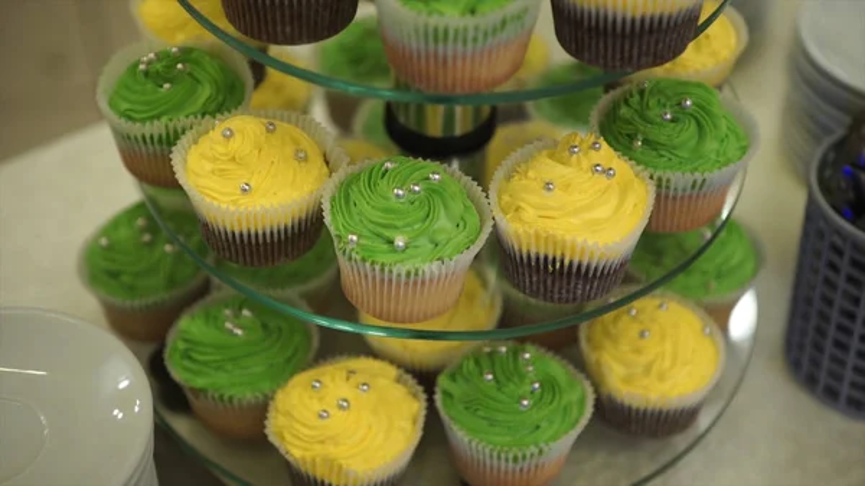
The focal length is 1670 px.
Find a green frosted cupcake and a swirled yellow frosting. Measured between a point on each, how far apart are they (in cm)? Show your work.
Green frosted cupcake: pixel (404, 235), depth ≈ 67.8 cm
Swirled yellow frosting: pixel (573, 196), depth ≈ 68.4 cm
Difference across the image ≈ 7.1 cm
Depth difference = 68.4 − 67.8 = 0.6 cm
Straight-line distance = √(difference across the image² + depth difference²) = √(7.1² + 0.6²) = 7.1 cm
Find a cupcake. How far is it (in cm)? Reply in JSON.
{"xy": [258, 183], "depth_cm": 70.5}
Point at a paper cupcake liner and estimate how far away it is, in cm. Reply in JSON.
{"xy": [260, 221], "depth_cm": 71.1}
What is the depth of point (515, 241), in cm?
69.6
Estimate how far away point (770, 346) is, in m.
0.893
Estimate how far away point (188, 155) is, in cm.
72.2
